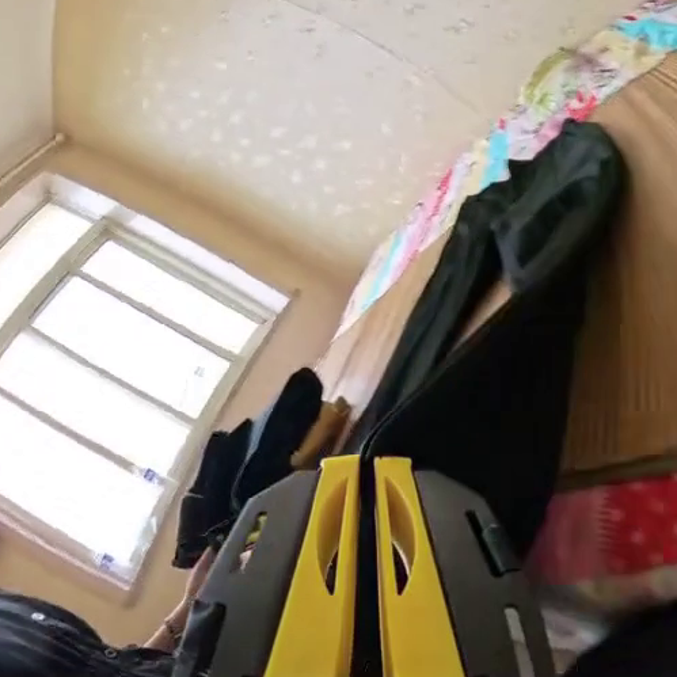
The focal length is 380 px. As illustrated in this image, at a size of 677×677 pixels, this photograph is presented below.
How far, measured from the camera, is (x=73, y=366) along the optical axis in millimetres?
1732

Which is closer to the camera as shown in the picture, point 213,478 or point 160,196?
point 213,478

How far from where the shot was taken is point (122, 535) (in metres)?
1.460

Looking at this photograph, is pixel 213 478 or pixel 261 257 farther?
pixel 261 257

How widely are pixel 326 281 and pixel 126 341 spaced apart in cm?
112.3

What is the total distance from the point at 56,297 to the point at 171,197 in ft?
2.749

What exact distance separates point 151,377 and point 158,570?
37.48 inches

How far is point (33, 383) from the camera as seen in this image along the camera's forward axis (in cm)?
162.0

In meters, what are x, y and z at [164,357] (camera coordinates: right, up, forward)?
(-0.907, -0.056, 1.920)

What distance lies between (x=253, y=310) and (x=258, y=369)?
17.96 inches

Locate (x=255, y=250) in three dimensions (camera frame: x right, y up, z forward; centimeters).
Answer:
(-45.2, 50.2, 213.8)

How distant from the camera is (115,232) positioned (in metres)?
2.120

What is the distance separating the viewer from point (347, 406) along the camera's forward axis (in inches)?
32.16

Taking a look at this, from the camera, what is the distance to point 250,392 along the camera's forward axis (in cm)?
180.9

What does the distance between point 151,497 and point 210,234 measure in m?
1.411

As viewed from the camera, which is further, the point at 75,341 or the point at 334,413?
the point at 75,341

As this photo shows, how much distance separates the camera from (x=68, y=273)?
1.925 meters

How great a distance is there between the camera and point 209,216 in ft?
7.002

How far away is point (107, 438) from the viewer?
1.634 meters

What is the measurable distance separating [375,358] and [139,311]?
1641mm

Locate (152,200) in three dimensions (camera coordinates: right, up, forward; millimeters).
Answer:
(-1037, 849, 2063)
